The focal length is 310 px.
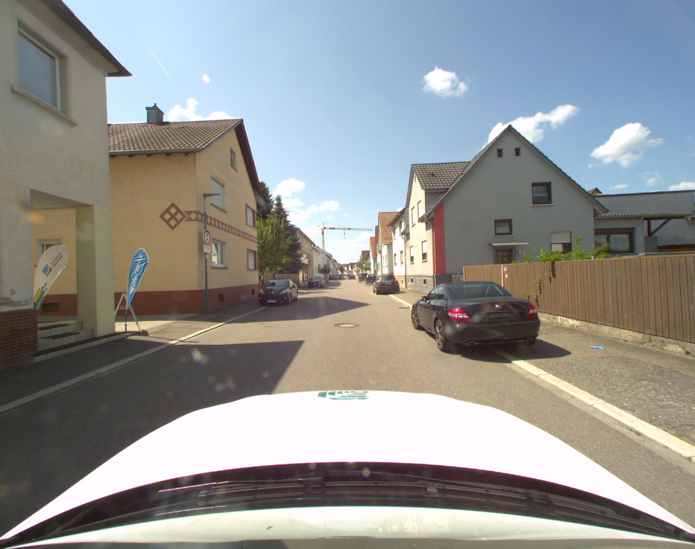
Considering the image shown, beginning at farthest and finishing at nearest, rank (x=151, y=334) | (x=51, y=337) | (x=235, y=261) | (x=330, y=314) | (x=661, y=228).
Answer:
1. (x=661, y=228)
2. (x=235, y=261)
3. (x=330, y=314)
4. (x=151, y=334)
5. (x=51, y=337)

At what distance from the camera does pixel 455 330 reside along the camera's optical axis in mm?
5622

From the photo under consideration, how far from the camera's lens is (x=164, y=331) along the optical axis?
8.89m

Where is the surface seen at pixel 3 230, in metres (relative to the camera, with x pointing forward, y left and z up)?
(5.32, 6.07, 0.76)

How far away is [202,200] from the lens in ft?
42.4

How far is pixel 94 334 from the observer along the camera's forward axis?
728 centimetres

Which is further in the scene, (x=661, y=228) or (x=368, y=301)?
(x=661, y=228)

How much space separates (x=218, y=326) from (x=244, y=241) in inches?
385

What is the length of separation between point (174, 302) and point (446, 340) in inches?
429

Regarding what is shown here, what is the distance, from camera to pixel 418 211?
22721mm

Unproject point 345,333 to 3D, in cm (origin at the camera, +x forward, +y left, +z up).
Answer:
(786, 6, -147)

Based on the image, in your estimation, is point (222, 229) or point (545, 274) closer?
point (545, 274)

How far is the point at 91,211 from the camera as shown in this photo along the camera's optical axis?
729 cm

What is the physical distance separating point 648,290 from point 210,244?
13.9m

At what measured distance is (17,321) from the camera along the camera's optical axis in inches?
215

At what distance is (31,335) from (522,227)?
2101 centimetres

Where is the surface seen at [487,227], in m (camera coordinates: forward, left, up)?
(18.68, -8.22, 2.75)

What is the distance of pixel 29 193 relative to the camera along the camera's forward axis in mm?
5802

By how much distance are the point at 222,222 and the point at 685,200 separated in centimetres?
3598

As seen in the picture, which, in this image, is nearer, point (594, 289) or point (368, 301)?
point (594, 289)

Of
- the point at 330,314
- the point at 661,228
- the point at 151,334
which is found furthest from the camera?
the point at 661,228

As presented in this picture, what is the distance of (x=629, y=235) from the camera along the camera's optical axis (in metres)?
20.4

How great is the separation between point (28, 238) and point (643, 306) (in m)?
11.5
